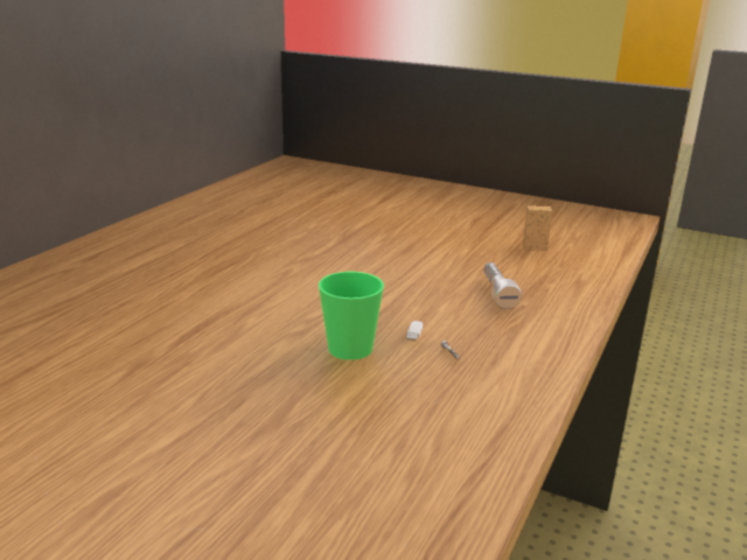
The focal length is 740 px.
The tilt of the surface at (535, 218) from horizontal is 90°.
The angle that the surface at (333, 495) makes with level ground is 0°.
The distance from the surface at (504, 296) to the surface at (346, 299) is 273 millimeters.
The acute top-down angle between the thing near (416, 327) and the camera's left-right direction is 76°.
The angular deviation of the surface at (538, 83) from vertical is 0°.
